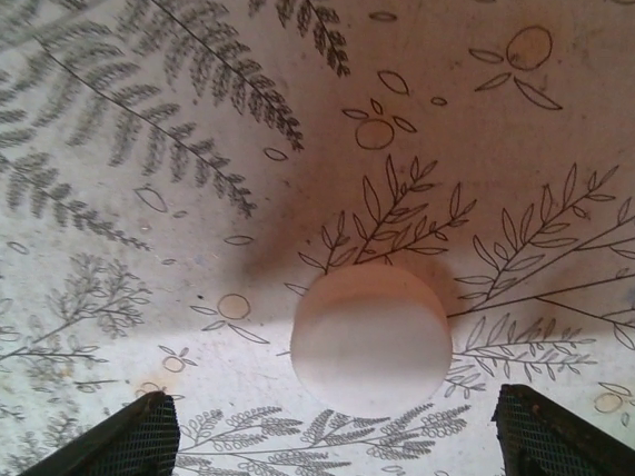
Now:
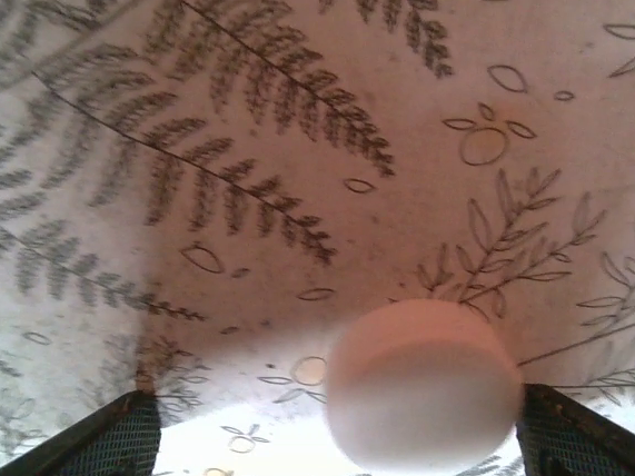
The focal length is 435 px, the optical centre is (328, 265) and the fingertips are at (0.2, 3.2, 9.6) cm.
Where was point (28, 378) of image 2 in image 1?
[8, 281]
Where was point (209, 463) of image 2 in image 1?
[146, 377]
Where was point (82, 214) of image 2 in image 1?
[62, 150]
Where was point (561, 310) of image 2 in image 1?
[440, 282]
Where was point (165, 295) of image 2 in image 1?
[120, 225]
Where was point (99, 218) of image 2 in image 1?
[74, 155]
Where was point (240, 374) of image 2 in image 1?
[176, 301]
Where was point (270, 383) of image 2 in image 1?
[199, 312]
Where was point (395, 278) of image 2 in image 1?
[303, 235]
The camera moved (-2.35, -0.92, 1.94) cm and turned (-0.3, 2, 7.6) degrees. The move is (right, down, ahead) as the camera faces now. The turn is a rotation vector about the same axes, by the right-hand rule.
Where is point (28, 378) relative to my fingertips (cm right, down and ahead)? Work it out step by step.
Same point in image 1: (8, 281)
Lens distortion: small
With the camera's turn undone = (8, 281) rotated by (0.3, -2, -7.6) degrees = (-11, 323)
Parallax in y = 323 - 378 = -55 px
Pixels from centre = 323 - 265 = 58 px
Depth = (focal length · move down - pixels from centre · move ahead) / parallax = (435 · (-0.92) - 58 · 1.94) / (-55) = (-400.2 - 112.52) / (-55) = -512.72 / (-55) = 9.3 cm
Right of the camera = (x - centre x) · depth / focal length = (28 - 328) · 9.3 / 435 = -6.4 cm
Down from the camera = (y - centre y) · depth / focal length = (378 - 265) · 9.3 / 435 = 2.4 cm
Offset = (right, down, depth) - fingertips = (-6.4, 2.4, 9.3) - (0.2, 3.2, 9.6) = (-6.6, -0.8, -0.3) cm
Between the fingers? no
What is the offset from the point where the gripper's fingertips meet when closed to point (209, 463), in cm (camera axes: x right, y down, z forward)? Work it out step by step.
Same point in image 1: (146, 377)
Lens distortion: small
With the camera's turn undone = (146, 377) rotated by (0.3, -2, -7.6) degrees = (145, 401)
Parallax in x = 145 - 209 = -64 px
Pixels from centre = 145 - 328 = -183 px
Depth = (focal length · move right - pixels from centre · move ahead) / parallax = (435 · (-2.35) - (-183) · 1.94) / (-64) = (-1022.25 - (-355.02)) / (-64) = -667.23 / (-64) = 10.4 cm
Right of the camera = (x - centre x) · depth / focal length = (209 - 328) · 10.4 / 435 = -2.8 cm
Down from the camera = (y - centre y) · depth / focal length = (463 - 265) · 10.4 / 435 = 4.7 cm
Offset = (right, down, depth) - fingertips = (-2.8, 4.7, 10.4) - (0.2, 3.2, 9.6) = (-3.0, 1.5, 0.8) cm
Between the fingers? maybe
